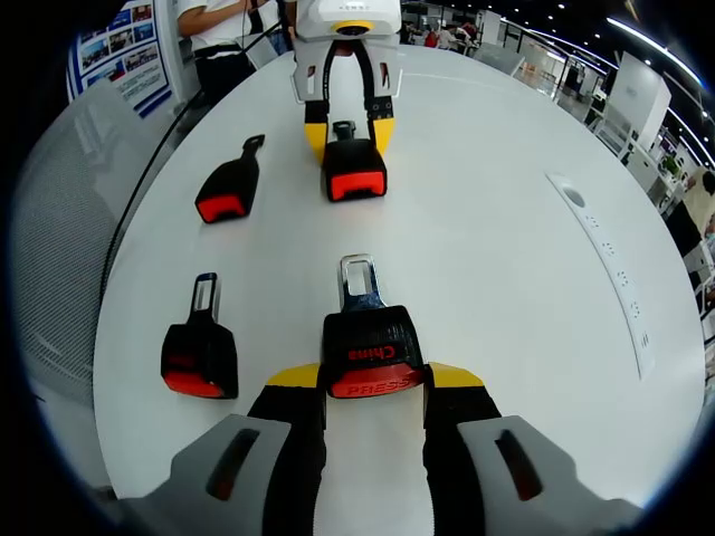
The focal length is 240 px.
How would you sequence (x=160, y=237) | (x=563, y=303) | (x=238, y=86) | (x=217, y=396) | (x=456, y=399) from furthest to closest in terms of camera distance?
(x=238, y=86) → (x=160, y=237) → (x=563, y=303) → (x=217, y=396) → (x=456, y=399)

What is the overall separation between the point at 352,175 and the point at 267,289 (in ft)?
0.36

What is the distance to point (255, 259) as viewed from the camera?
170mm

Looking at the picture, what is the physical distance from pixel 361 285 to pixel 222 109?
0.54m

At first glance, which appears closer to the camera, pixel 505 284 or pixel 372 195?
pixel 505 284

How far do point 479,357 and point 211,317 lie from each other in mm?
176

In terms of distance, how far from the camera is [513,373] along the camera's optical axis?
0.12 metres

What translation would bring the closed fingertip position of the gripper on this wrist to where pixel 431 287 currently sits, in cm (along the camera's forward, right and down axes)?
(3.3, 4.3, -4.8)

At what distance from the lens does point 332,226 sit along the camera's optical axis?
0.19m

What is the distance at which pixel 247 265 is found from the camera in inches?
6.58

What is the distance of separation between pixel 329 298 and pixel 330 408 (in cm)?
7.0

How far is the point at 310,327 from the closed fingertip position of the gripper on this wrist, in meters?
0.05

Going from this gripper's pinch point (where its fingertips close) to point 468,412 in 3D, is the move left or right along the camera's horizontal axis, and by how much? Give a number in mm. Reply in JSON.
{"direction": "right", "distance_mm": 32}

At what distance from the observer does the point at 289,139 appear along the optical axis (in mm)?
268

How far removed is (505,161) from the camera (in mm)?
250

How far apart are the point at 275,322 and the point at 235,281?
0.159ft

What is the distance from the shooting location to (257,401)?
0.07 m

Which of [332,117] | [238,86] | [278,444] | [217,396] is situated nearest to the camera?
[278,444]

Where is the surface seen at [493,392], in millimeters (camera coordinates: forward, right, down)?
(118, 82, 79)

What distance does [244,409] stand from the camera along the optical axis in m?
0.11

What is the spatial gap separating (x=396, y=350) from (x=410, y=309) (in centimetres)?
4.3

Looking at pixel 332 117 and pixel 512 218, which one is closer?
pixel 512 218

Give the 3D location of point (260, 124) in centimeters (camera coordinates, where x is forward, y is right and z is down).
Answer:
(30.3, -16.4, -22.9)

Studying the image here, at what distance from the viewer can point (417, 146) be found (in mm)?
252

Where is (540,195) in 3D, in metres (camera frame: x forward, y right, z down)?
(0.219, 0.214, -0.086)

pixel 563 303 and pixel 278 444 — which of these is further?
pixel 563 303

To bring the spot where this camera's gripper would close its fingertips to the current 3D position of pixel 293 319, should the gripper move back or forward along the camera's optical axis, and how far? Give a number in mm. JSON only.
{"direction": "forward", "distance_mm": 20}
